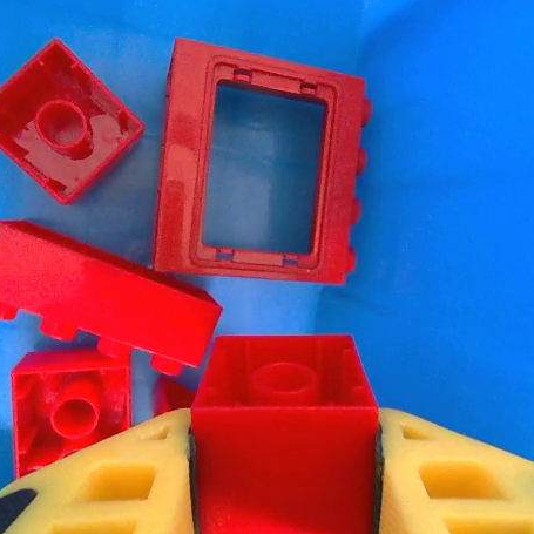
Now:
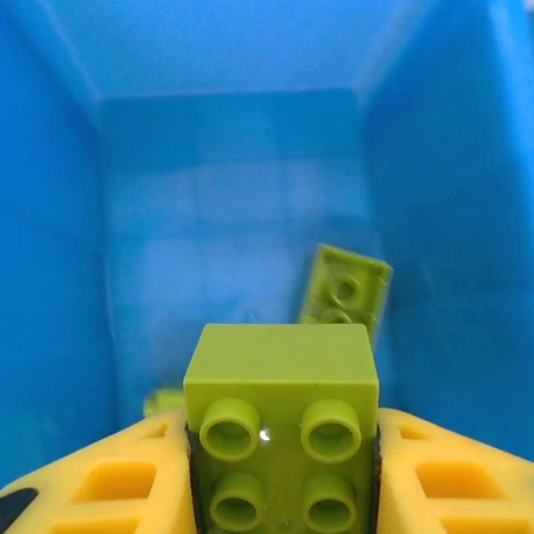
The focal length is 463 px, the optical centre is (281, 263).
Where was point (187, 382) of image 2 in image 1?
moved
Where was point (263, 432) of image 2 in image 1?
moved
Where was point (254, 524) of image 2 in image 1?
moved
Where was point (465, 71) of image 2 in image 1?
out of view
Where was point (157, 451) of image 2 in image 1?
on the gripper
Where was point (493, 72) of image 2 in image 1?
out of view
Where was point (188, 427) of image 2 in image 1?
on the gripper
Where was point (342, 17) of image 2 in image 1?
out of view
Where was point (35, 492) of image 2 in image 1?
on the gripper
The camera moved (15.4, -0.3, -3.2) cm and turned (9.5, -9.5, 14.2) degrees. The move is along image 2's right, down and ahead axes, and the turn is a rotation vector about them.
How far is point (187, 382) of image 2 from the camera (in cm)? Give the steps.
Same point in image 1: it moved, so can't triangulate
Depth by eye: about 7.0 cm
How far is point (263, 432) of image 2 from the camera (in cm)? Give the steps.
Same point in image 1: it moved, so can't triangulate
Depth by eye: about 7.2 cm
